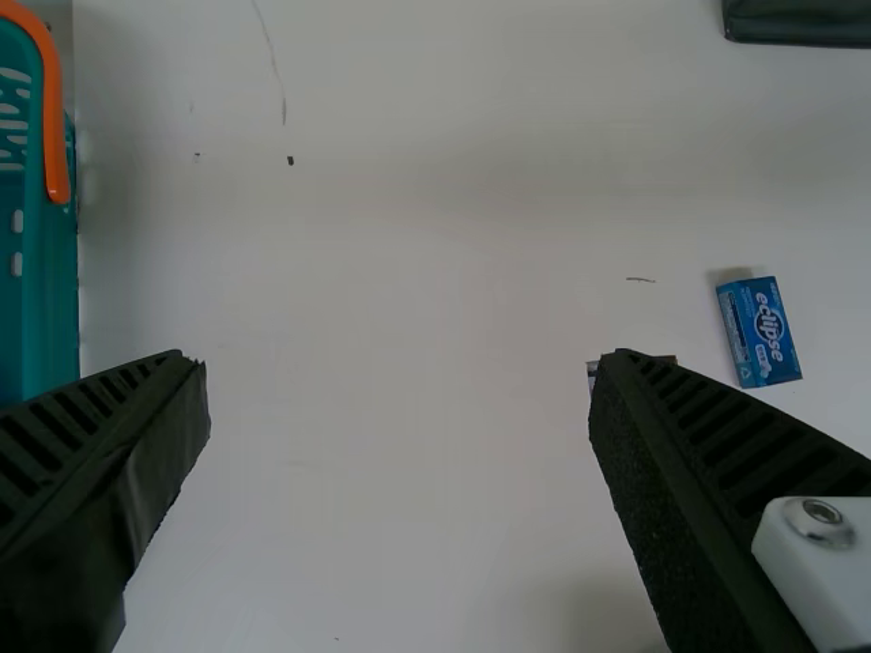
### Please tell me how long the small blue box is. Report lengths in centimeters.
7.4

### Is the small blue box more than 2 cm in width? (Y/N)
Y

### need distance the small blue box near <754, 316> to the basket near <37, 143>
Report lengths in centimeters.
44.3

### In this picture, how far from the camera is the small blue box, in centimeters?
37.1

